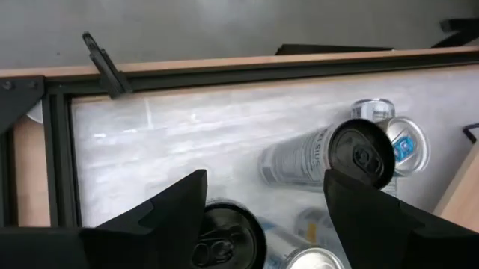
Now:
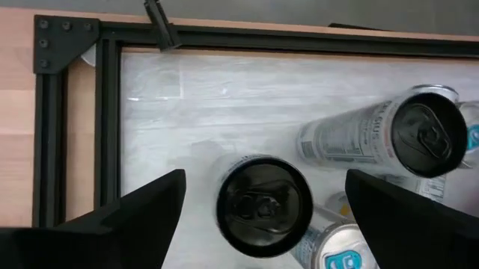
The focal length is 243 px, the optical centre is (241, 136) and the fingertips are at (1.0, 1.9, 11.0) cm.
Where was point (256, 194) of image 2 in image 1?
[210, 240]
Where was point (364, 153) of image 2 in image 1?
[312, 178]
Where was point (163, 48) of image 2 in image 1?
[114, 96]
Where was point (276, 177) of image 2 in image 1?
[227, 221]
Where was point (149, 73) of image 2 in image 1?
[105, 120]
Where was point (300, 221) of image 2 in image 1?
[256, 258]
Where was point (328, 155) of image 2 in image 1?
[285, 180]
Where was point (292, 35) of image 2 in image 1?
[237, 69]
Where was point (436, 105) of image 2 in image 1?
[365, 129]
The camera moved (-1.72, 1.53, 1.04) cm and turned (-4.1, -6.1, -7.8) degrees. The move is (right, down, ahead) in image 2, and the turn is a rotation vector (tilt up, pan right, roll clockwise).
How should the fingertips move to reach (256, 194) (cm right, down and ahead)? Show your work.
Match in image 1: (210, 240)
Lens distortion: small
With the camera's turn undone = (210, 240) rotated by (4.1, 6.1, 7.8) degrees = (224, 216)
Disparity in x = 224 - 256 = -32 px
Pixels from centre = 224 - 241 = -17 px
Depth = (focal length * move right - pixels from centre * move ahead) / disparity = (243 * (-1.72) - (-17) * 1.04) / (-32) = (-417.96 - (-17.68)) / (-32) = -400.28 / (-32) = 12.5 cm
Right of the camera = (x - centre x) * depth / focal length = (256 - 241) * 12.5 / 243 = 0.8 cm
Down from the camera = (y - centre y) * depth / focal length = (194 - 136) * 12.5 / 243 = 3.0 cm
Offset = (right, down, depth) - fingertips = (0.8, 3.0, 12.5) - (1.0, 1.9, 11.0) = (-0.2, 1.1, 1.5) cm
If I closed now, would that point be between the fingertips? maybe
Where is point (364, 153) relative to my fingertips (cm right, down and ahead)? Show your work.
Match in image 1: (312, 178)
Lens distortion: small
With the camera's turn undone = (312, 178) rotated by (4.1, 6.1, 7.8) degrees = (335, 173)
Disparity in x = 335 - 364 = -29 px
Pixels from centre = 335 - 241 = 94 px
Depth = (focal length * move right - pixels from centre * move ahead) / disparity = (243 * (-1.72) - 94 * 1.04) / (-29) = (-417.96 - 97.76) / (-29) = -515.72 / (-29) = 17.8 cm
Right of the camera = (x - centre x) * depth / focal length = (364 - 241) * 17.8 / 243 = 9.0 cm
Down from the camera = (y - centre y) * depth / focal length = (153 - 136) * 17.8 / 243 = 1.2 cm
Offset = (right, down, depth) - fingertips = (9.0, 1.2, 17.8) - (1.0, 1.9, 11.0) = (8.0, -0.7, 6.8) cm
If I closed now, would that point be between the fingertips? no
